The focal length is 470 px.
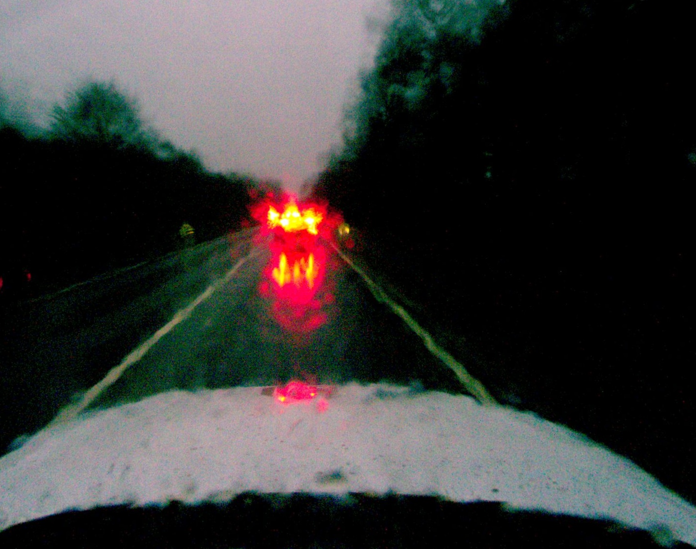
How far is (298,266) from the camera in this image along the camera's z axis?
21270 mm

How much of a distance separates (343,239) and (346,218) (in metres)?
1.06

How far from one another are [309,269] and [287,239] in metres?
1.73

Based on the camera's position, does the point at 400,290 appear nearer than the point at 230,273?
Yes

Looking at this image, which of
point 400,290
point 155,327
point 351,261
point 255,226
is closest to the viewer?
point 155,327

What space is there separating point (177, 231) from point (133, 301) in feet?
59.2

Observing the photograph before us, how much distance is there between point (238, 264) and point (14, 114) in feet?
48.4

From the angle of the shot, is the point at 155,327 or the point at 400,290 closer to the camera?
the point at 155,327

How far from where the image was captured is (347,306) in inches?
293

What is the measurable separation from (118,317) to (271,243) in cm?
1503

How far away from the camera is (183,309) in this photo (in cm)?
710

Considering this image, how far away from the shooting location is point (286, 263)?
21.1 m

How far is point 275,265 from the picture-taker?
2114 centimetres

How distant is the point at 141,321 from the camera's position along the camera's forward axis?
6.26 metres

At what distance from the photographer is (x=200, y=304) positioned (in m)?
8.10

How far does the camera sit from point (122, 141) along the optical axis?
31210 millimetres

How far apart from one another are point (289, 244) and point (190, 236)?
20.2 ft

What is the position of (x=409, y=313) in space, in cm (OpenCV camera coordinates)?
(87, 54, 706)

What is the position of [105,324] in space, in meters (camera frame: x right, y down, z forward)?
(-3.22, 0.67, 6.04)

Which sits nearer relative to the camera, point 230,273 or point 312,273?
point 230,273

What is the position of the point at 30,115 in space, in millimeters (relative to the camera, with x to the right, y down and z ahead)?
(-14392, -7021, 18984)

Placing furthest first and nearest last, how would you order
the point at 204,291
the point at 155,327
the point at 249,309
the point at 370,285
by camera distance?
the point at 370,285, the point at 204,291, the point at 249,309, the point at 155,327

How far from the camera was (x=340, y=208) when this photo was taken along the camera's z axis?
24162 mm
